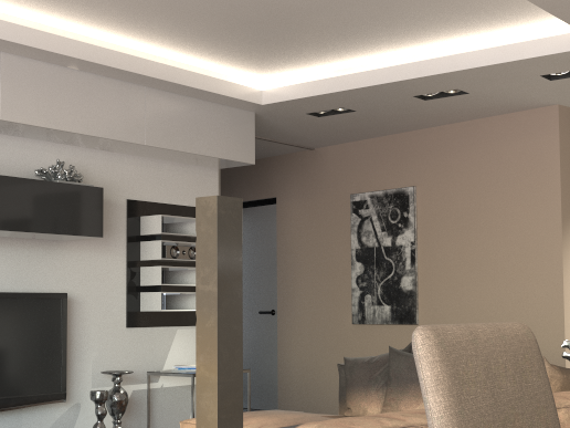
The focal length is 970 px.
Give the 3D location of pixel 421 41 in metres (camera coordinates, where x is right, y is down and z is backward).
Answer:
(0.87, -1.10, -6.22)

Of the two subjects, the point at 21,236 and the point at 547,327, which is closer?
the point at 21,236

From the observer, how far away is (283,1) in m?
5.41

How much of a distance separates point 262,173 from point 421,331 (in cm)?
840

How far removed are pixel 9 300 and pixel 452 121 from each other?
150 inches

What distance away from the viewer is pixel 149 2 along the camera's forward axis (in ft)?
17.8

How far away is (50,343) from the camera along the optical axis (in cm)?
614

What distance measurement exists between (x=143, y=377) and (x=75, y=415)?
635 mm

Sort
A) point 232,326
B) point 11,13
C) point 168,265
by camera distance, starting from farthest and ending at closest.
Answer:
point 168,265 > point 11,13 > point 232,326

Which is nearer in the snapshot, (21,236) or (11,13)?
(11,13)

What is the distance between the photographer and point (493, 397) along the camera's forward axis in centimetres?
141

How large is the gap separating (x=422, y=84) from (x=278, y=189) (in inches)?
125

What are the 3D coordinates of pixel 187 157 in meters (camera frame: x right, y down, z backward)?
(-0.71, -0.41, -7.09)

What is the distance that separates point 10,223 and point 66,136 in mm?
801

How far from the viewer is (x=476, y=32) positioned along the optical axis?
19.8ft

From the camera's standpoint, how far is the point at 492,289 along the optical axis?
7.57 m

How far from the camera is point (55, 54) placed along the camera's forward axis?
580 cm

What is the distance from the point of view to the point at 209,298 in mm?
2380

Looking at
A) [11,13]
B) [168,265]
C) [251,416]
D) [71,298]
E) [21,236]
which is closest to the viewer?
[251,416]

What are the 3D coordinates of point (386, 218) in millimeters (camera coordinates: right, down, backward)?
(877, 40, -8407)

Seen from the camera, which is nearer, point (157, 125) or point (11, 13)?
point (11, 13)

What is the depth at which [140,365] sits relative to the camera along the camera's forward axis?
6897mm

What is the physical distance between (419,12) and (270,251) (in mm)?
4394
